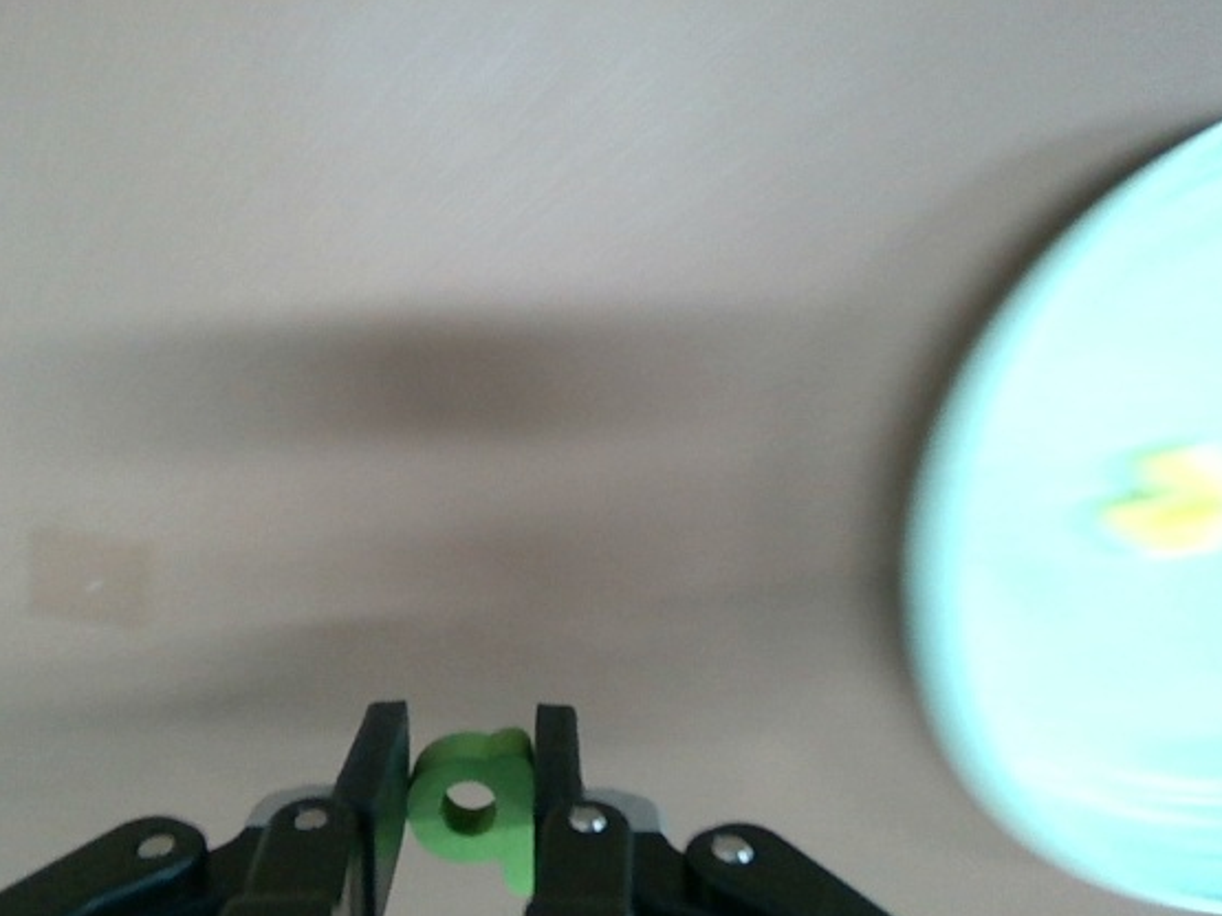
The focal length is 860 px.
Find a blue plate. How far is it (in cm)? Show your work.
Position in the image: (1071, 509)
Edge pixels: (1067, 232), (1067, 868)
Size in pixels = 868 - 232 = 636 px
Actual size: about 15.8 cm
Depth = focal length * actual size / size in pixels = 860 * 15.8 / 636 = 21.4 cm
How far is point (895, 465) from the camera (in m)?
0.210
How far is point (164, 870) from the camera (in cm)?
10.5
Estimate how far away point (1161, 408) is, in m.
0.204
